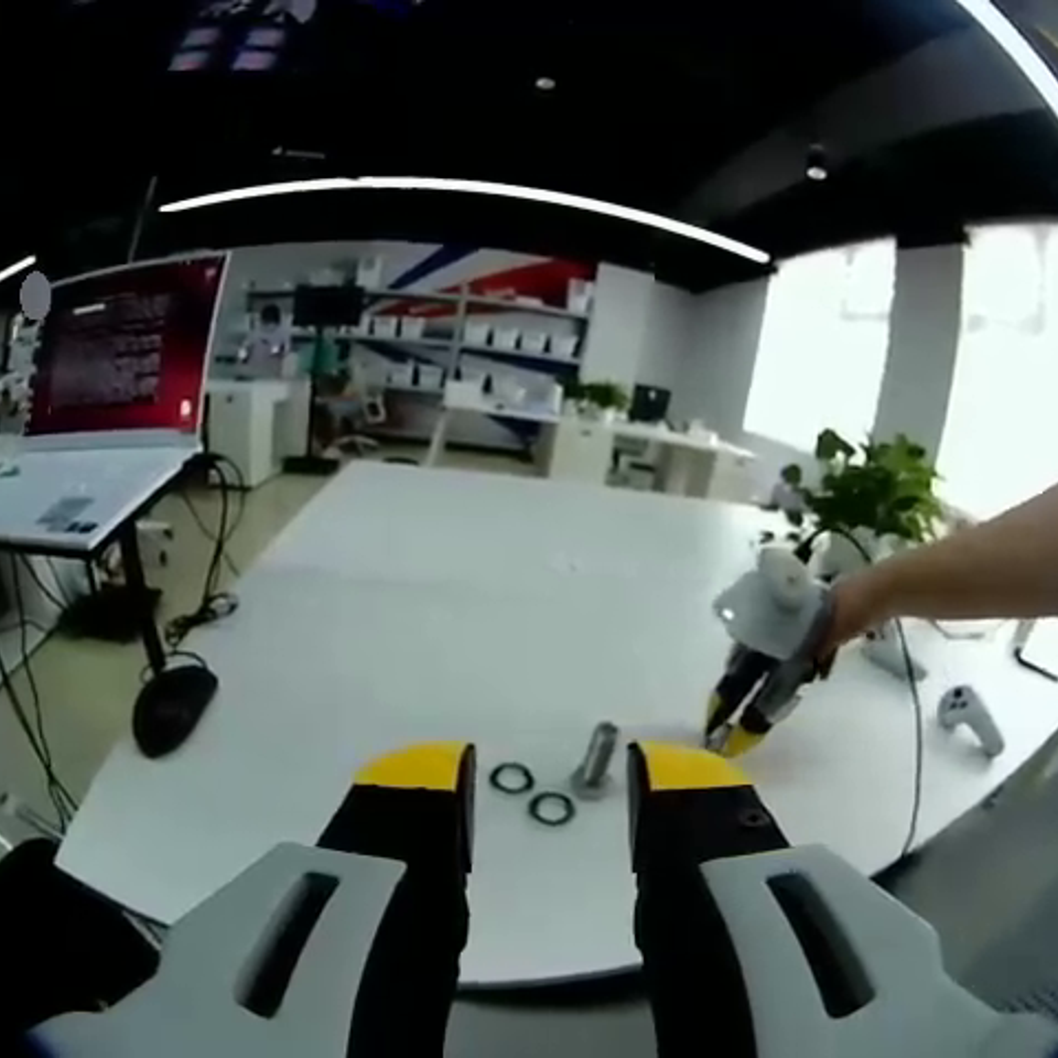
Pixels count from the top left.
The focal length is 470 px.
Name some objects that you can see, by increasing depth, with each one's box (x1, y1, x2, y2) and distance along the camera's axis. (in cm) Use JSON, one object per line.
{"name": "metal cylinder", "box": [571, 721, 619, 800], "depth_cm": 31.9}
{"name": "white game controller", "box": [862, 619, 928, 683], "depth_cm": 54.7}
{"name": "green potted plant", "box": [780, 430, 943, 577], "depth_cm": 84.2}
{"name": "computer monitor", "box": [293, 284, 364, 328], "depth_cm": 332.7}
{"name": "green potted plant", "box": [564, 381, 630, 419], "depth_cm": 357.0}
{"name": "computer monitor", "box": [628, 384, 672, 423], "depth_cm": 390.6}
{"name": "office chair", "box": [324, 361, 386, 456], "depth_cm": 465.7}

